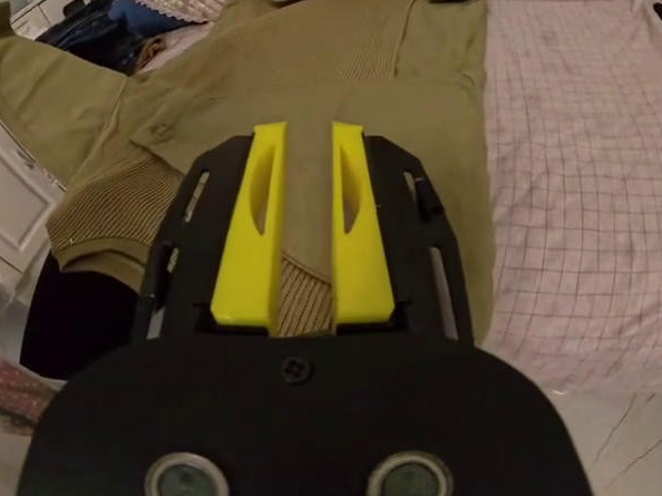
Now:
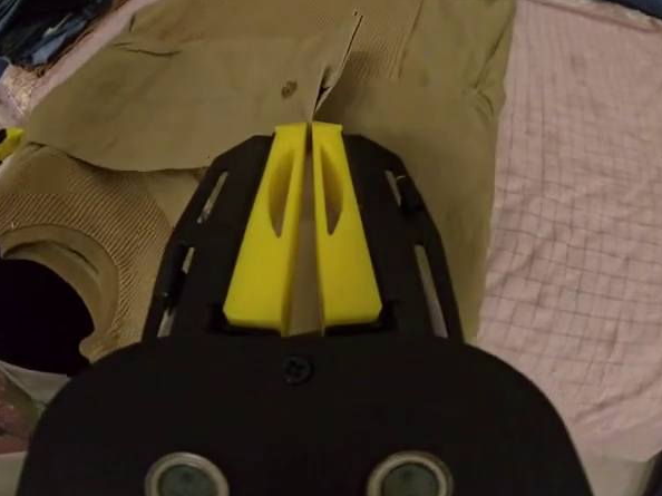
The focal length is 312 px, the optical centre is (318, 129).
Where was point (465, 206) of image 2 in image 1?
[463, 158]
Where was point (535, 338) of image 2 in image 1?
[552, 256]
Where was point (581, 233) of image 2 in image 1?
[573, 164]
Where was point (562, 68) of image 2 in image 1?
[535, 45]
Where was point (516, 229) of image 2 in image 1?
[512, 170]
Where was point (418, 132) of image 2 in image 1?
[416, 113]
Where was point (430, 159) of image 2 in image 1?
[429, 130]
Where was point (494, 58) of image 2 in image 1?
[473, 48]
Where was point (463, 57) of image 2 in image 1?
[446, 53]
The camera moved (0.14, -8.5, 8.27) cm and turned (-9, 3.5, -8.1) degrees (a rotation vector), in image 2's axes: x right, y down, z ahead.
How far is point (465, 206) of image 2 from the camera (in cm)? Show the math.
Same point in image 1: (463, 158)
Lens distortion: too large to triangulate
Estimated depth ≈ 32.3 cm
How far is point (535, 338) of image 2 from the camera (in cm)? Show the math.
Same point in image 1: (552, 256)
Lens distortion: too large to triangulate
Estimated depth ≈ 23.6 cm
